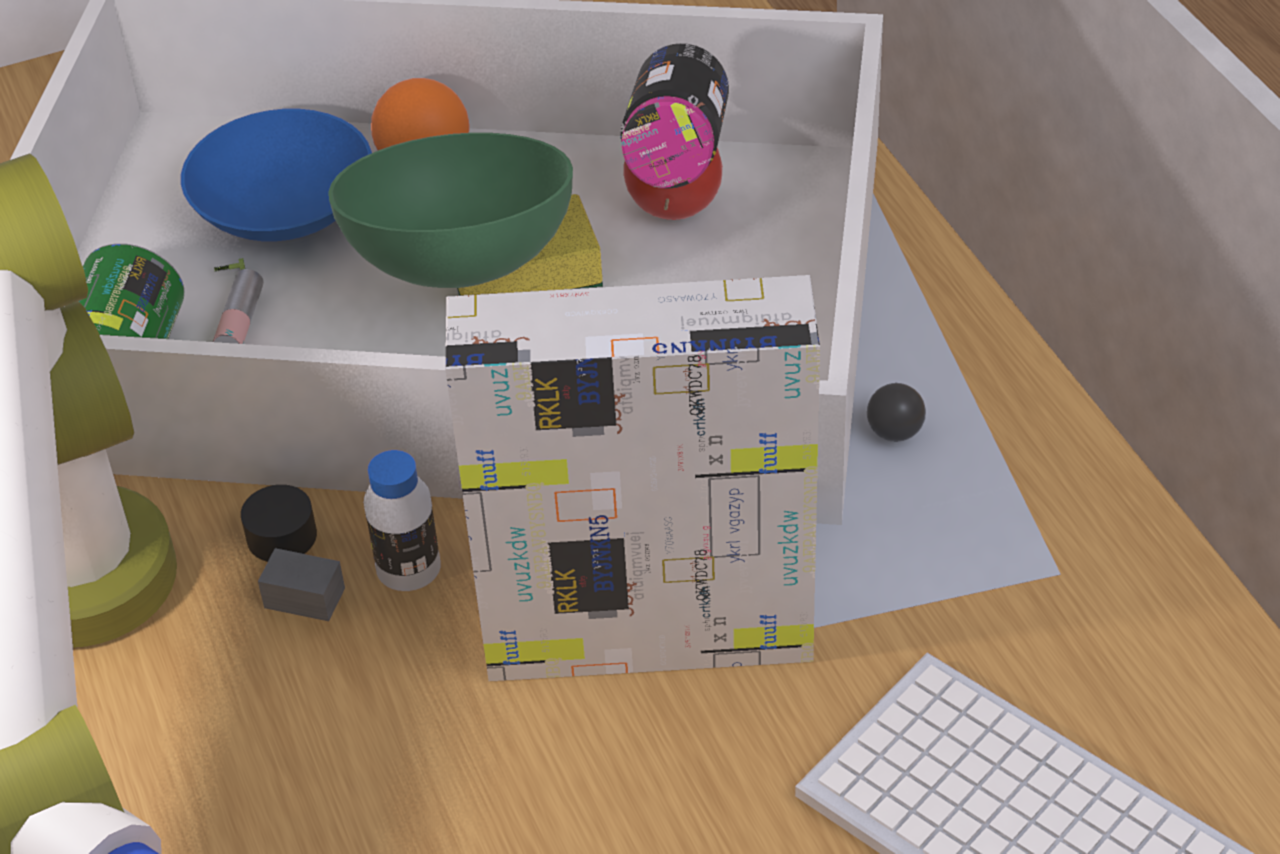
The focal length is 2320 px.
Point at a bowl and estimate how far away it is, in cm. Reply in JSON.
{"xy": [451, 199], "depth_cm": 168.1}
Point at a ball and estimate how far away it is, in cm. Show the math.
Pixel: (896, 412)
Endpoints: (867, 412), (925, 412)
Apparent span = 925 - 867 = 58 px
True span ≈ 3.9 cm
Depth = focal length · true span / apparent span = 2320 · 3.9 / 58 = 156.0 cm
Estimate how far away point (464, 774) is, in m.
1.394
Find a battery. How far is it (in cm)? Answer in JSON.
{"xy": [239, 307], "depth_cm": 165.9}
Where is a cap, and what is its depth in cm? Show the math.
Pixel: (278, 521)
Endpoints: (243, 529), (313, 513)
Apparent span = √((313 - 243)² + (529 - 513)²) = 72 px
True span ≈ 4.6 cm
Depth = focal length · true span / apparent span = 2320 · 4.6 / 72 = 148.2 cm
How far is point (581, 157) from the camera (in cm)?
179.4
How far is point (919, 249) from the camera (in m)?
1.709
